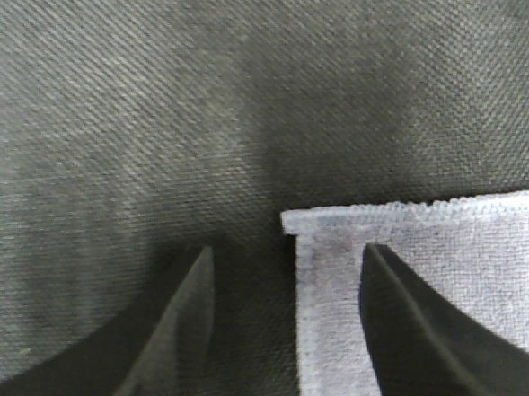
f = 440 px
Compared with the fingertips, the towel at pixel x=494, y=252 sits off to the side by 64 mm right.
